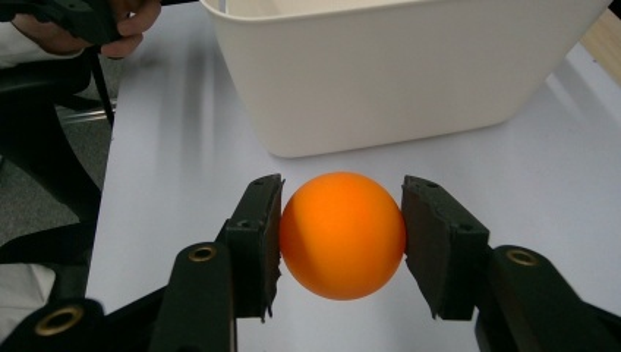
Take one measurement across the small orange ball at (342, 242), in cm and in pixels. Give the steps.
Physical span ≈ 3.2 cm
Opposite edges: (342, 172), (342, 299)
Span in the image = 299 - 172 = 127 px
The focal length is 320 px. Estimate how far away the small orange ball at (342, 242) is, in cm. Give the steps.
Depth = focal length × physical span / span in the image = 320 × 3.2 / 127 = 8.1 cm
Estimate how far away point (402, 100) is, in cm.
23.1
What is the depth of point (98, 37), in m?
0.194
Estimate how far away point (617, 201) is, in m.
0.259
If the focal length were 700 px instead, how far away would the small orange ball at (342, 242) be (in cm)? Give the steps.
Depth = focal length × physical span / span in the image = 700 × 3.2 / 127 = 17.6 cm
